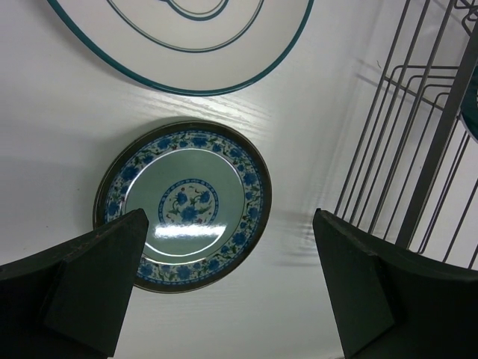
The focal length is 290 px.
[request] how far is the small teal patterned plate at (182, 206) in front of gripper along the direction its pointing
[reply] Estimated 6.2 cm.
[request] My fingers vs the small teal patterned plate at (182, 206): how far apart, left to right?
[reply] 4.3 cm left, more or less.
